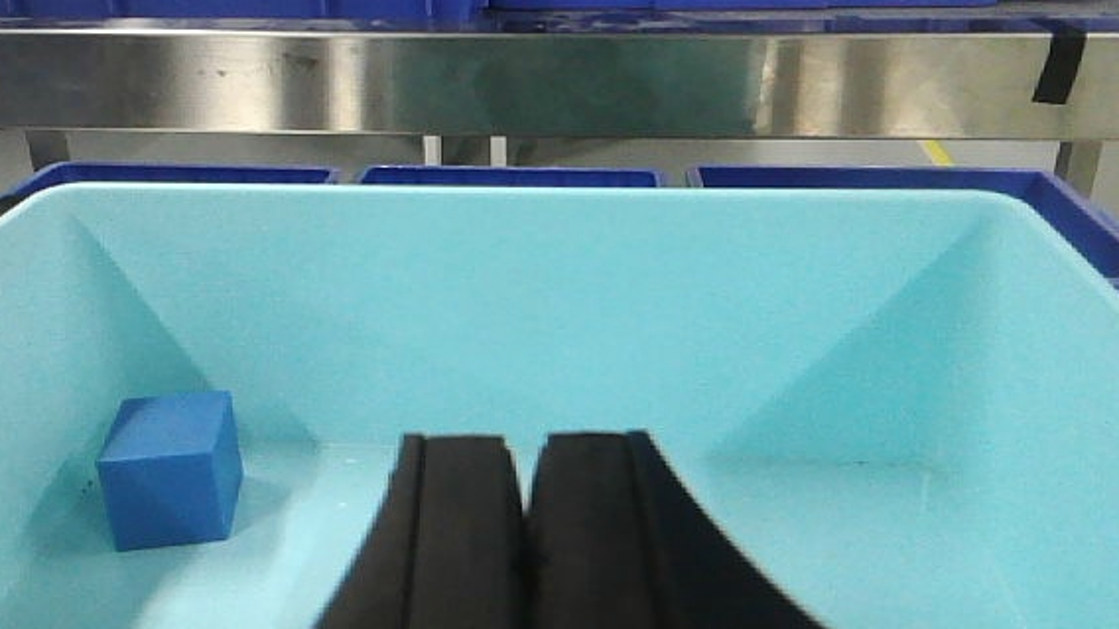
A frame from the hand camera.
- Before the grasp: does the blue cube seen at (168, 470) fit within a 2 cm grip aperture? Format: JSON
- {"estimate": false}
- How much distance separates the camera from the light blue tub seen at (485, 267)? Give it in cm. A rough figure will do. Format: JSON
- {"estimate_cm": 33}
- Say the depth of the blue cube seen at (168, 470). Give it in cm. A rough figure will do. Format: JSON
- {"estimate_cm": 30}
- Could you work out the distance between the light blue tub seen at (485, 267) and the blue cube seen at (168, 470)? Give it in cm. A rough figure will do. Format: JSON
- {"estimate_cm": 12}
